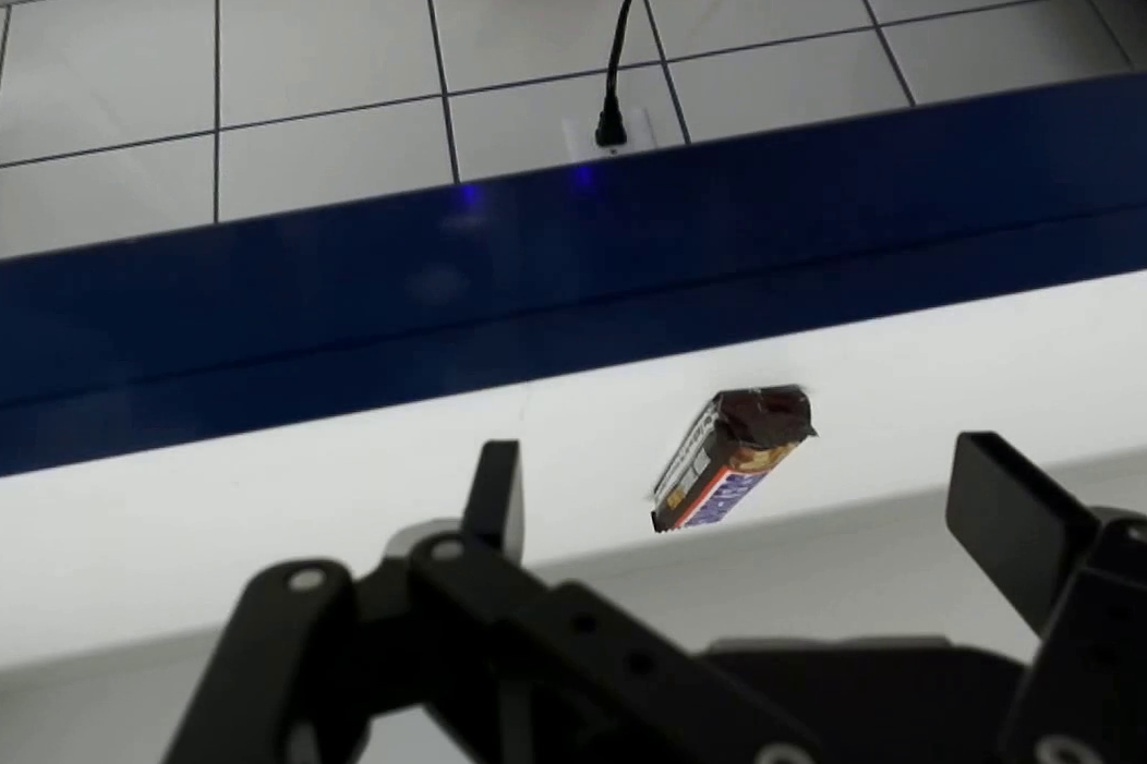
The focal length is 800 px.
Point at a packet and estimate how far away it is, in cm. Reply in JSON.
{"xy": [728, 465], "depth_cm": 26.0}
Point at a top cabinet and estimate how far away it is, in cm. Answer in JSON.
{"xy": [208, 353], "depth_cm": 23.1}
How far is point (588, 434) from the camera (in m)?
0.27
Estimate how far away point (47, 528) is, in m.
0.26
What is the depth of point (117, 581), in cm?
32.5
